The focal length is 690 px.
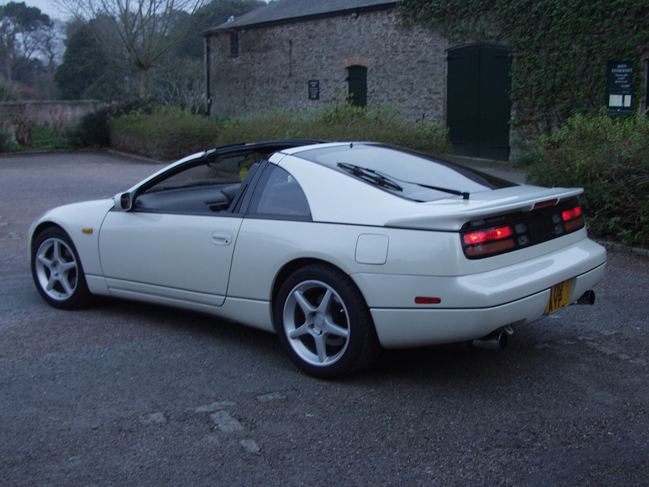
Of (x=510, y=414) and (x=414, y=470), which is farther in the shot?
(x=510, y=414)

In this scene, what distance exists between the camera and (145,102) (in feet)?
79.4

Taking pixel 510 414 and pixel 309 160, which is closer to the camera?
pixel 510 414

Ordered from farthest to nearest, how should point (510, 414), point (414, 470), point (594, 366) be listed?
point (594, 366)
point (510, 414)
point (414, 470)

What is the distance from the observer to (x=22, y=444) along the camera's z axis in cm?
319

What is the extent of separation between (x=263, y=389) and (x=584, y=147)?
5884 millimetres

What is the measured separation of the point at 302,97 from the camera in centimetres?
2398

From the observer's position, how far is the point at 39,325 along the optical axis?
16.5 feet

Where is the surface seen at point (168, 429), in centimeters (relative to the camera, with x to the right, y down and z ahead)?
(-76, 90, 334)

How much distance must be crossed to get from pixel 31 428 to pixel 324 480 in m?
1.52

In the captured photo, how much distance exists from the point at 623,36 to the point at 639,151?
8800mm

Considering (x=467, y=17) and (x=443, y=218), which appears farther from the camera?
(x=467, y=17)

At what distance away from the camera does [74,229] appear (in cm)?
525

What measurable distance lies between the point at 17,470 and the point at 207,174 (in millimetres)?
2624

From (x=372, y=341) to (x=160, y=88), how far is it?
100 feet

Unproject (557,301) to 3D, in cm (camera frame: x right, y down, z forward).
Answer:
(130, 32, 389)

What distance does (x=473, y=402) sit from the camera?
3.64 meters

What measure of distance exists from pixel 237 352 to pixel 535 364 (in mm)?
1846

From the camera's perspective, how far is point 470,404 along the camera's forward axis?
3617 mm

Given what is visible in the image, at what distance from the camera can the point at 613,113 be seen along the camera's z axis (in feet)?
49.8

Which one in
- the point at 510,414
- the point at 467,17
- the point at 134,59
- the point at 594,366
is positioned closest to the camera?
the point at 510,414

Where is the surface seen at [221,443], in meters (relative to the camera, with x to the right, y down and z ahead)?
(-0.48, 0.93, 3.19)

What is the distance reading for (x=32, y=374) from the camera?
13.3 feet
